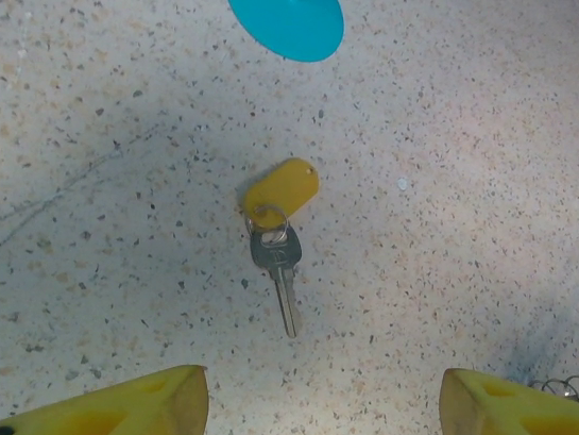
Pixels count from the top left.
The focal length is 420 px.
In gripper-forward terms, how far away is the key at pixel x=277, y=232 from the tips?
11.2 cm
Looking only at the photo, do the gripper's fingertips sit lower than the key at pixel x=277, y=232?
yes
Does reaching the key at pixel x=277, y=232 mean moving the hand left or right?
left
